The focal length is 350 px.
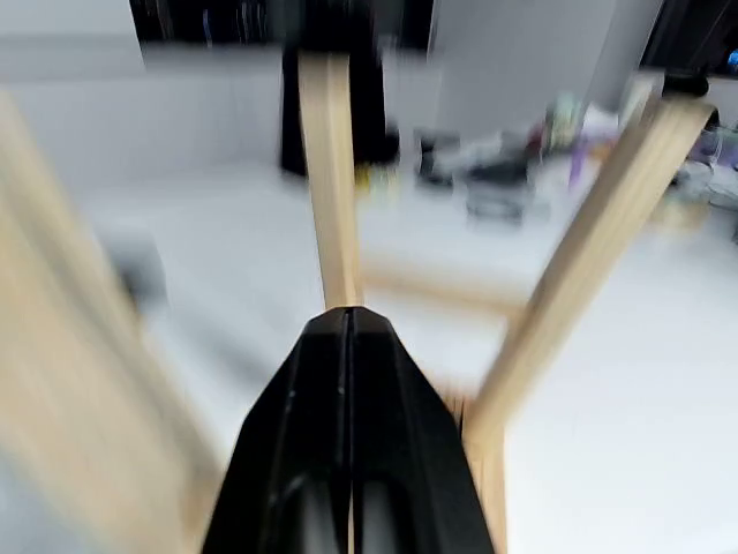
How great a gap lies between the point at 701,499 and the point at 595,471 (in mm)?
70

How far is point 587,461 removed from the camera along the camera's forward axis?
0.862 ft

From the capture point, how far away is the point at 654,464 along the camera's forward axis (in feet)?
0.857

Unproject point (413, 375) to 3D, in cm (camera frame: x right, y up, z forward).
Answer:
(1.1, -1.6, 6.9)

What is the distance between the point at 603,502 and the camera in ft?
0.782

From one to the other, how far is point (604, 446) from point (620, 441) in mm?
16

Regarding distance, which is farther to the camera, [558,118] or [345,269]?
[558,118]

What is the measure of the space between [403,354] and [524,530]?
22.5 centimetres

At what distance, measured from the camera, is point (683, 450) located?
0.888 ft

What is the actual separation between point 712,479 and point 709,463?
0.015m

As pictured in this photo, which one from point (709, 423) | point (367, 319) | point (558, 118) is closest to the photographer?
point (367, 319)

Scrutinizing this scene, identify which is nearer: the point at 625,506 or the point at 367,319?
the point at 367,319

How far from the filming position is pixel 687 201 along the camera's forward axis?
0.633 metres

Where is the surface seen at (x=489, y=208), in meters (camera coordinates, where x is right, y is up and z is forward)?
(0.265, 0.180, 0.711)

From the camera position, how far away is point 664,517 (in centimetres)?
23.0

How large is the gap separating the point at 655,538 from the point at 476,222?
1.729ft

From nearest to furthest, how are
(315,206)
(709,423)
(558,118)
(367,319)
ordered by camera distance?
(367,319)
(315,206)
(709,423)
(558,118)

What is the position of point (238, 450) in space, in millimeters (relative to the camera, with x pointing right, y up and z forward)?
(-21, -26, 60)

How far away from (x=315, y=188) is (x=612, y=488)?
0.288 meters

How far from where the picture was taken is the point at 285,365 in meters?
0.072

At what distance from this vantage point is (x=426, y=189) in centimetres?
79.4

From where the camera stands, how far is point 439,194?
0.769 meters

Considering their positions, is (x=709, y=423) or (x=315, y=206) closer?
(x=315, y=206)
